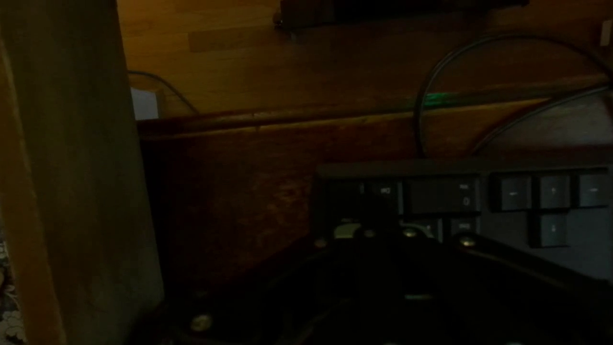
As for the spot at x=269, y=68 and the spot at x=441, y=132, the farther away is the spot at x=269, y=68.
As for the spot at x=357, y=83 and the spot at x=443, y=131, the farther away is the spot at x=357, y=83.
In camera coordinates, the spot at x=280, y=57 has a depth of 1060 millimeters.
